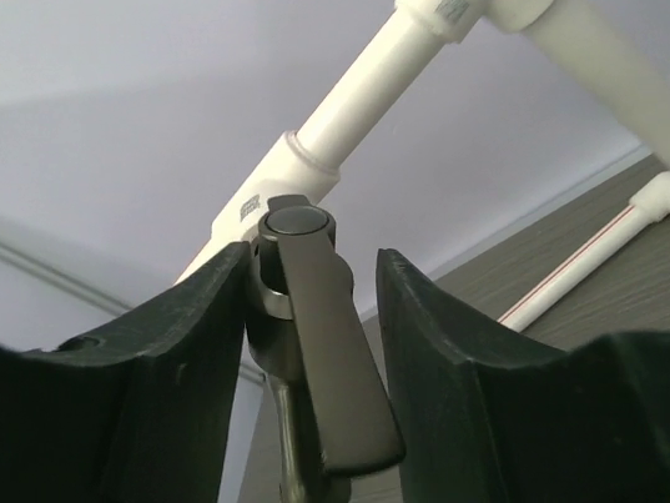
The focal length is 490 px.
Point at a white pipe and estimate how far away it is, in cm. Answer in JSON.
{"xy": [406, 46], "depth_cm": 21.0}
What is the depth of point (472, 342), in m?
0.08
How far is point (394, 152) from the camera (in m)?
0.64
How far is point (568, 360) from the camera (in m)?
0.04
